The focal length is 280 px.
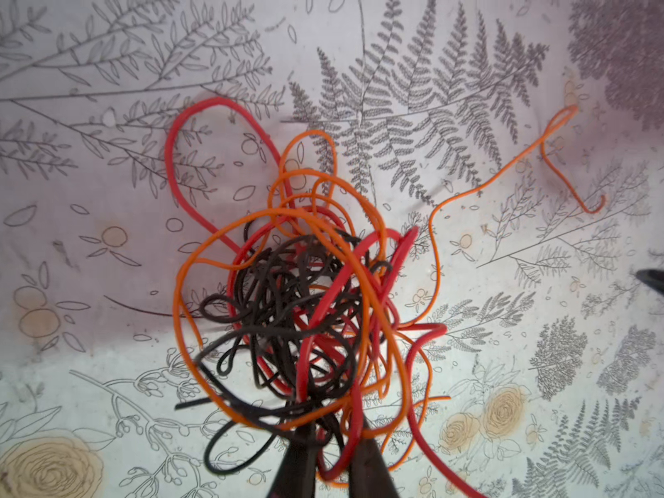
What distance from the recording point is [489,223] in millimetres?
172

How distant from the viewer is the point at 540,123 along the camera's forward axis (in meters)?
0.174

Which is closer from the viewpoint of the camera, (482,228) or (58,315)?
(58,315)

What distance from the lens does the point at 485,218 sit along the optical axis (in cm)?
17.0

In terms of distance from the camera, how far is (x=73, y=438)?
118 millimetres

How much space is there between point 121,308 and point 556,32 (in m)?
0.268

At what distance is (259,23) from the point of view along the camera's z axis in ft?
0.396

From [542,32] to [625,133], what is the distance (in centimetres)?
9.9

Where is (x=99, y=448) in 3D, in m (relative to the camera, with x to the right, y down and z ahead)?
(-0.104, 0.084, 0.122)

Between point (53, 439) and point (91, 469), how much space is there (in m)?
0.021

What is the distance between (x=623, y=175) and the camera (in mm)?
203

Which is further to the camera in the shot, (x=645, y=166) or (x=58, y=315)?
(x=645, y=166)

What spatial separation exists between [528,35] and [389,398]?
0.699 feet

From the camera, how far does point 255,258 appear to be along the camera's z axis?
0.415 ft

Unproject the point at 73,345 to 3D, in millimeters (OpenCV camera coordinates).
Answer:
(-107, 37, 114)

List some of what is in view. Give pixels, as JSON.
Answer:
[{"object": "cables", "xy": [305, 302]}]

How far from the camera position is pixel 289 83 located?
12.7cm
